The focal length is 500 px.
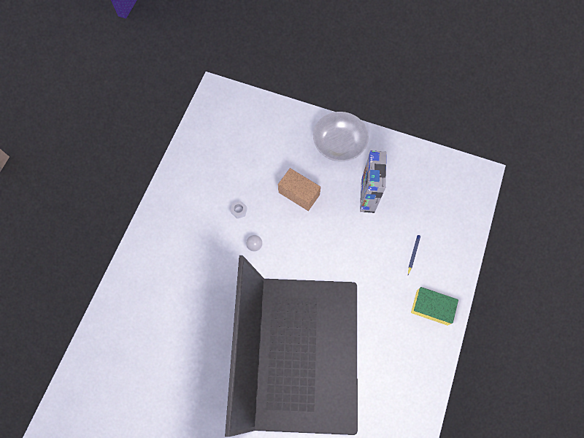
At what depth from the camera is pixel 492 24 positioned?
8.085 feet

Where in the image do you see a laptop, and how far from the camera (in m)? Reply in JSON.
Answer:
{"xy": [293, 356], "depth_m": 1.199}

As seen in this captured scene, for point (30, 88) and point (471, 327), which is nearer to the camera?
point (471, 327)

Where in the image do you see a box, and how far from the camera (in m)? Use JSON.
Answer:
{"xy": [373, 181], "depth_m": 1.179}

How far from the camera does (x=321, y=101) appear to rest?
7.611 feet

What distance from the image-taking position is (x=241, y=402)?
1.032 meters

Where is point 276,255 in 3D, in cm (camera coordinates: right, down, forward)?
(-4.1, 9.5, 129.6)

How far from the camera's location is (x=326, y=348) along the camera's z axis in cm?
120.6

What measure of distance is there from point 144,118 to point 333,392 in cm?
160.9

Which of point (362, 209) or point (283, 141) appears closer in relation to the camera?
point (362, 209)

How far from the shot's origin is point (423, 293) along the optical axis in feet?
4.013

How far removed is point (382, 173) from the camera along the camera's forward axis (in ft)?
3.889

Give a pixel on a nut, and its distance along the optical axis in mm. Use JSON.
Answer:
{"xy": [239, 205], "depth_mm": 1331}

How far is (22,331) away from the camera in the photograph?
197.0 cm

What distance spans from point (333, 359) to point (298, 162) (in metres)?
0.533

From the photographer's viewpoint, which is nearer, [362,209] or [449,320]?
[449,320]

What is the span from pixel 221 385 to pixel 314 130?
2.290 ft

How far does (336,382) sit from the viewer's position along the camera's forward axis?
118.0 cm

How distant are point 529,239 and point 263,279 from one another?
4.454 feet

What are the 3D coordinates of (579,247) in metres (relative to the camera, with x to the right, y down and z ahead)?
(1.195, 0.120, 2.081)
